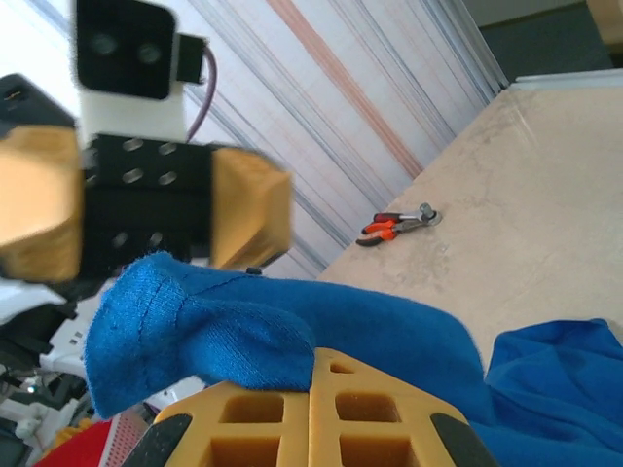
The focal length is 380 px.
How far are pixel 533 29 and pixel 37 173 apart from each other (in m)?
3.164

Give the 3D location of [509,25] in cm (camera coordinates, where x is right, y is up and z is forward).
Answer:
(148.1, 151.9, 280.8)

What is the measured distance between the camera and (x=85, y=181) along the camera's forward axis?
173mm

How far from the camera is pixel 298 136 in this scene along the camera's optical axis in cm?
77.2

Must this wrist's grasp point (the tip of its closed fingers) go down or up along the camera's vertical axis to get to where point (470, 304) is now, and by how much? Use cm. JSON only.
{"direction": "down", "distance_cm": 6.0}

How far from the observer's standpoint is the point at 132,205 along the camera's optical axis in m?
0.181

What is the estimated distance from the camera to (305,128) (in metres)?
0.770

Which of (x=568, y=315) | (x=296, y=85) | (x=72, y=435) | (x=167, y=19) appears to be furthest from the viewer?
(x=72, y=435)

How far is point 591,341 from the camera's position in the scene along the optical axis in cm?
35.6

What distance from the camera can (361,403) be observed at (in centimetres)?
7.3

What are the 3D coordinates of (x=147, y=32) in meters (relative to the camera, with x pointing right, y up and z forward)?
(-0.073, 0.090, 0.172)

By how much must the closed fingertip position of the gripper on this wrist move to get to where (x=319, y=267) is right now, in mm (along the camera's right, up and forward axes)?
(23, -48, 780)

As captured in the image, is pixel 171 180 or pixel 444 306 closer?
pixel 171 180

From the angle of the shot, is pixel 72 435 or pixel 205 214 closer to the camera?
pixel 205 214

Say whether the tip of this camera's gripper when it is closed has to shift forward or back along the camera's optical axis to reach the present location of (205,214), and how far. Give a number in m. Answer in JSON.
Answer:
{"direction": "forward", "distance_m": 0.104}

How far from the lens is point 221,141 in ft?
2.419

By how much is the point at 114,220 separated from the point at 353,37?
2.277ft

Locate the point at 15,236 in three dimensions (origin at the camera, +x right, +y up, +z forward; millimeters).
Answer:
(-83, -2, 107)

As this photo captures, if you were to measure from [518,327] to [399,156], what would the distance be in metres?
0.495

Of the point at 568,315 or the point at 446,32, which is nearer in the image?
the point at 568,315

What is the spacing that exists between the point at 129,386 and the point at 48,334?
0.478 m

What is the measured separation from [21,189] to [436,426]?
0.390 feet

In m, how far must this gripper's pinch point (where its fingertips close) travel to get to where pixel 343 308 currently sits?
0.018

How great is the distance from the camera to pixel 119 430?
74.7cm

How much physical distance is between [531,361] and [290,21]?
2.165 ft

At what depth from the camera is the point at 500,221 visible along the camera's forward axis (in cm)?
55.1

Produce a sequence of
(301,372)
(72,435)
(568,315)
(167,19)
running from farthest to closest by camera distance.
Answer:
(72,435), (568,315), (167,19), (301,372)
